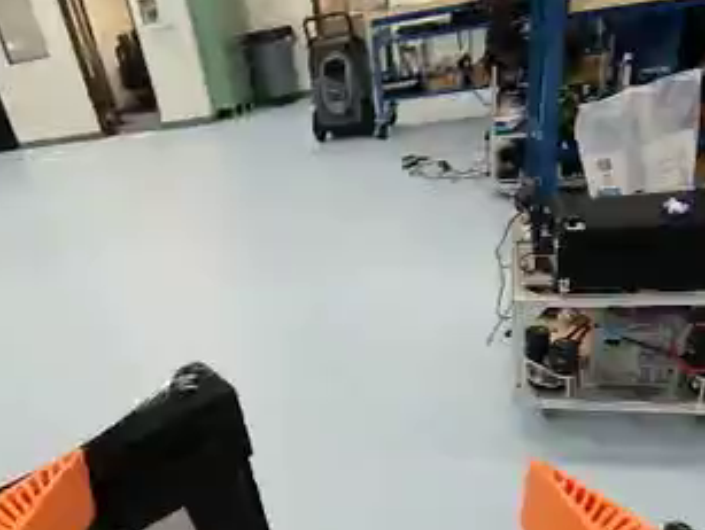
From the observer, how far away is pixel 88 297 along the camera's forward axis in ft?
8.218

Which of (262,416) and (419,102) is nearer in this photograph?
(262,416)

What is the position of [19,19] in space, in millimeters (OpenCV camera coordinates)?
(-4056, -2958, 6849)

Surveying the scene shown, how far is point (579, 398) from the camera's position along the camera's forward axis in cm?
129.5

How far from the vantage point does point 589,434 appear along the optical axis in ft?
4.226

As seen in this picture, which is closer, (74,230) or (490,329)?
(490,329)

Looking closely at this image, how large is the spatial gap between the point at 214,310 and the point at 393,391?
0.951 metres

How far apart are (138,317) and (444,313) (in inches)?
48.88

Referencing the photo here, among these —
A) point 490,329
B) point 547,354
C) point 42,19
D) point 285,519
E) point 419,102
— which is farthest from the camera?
point 42,19

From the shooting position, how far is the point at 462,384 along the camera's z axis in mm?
1535

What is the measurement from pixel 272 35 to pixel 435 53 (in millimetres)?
2896

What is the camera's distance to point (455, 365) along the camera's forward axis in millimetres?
1615

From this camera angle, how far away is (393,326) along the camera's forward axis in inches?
74.08

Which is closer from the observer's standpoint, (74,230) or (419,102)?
(74,230)

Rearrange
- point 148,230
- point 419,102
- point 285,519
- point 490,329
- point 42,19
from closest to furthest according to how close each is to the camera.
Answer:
point 285,519, point 490,329, point 148,230, point 419,102, point 42,19

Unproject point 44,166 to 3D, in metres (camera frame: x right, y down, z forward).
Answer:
(-3.451, -1.089, 6.124)

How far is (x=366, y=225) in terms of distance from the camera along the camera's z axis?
2.855 meters

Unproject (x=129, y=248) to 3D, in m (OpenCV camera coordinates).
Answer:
(-1.267, -0.083, 3.078)

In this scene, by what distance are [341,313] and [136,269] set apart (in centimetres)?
129.5

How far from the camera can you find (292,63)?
7.082 m

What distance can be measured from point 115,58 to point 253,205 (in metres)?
4.791

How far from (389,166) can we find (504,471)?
291.7 cm

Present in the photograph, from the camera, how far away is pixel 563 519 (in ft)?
0.494
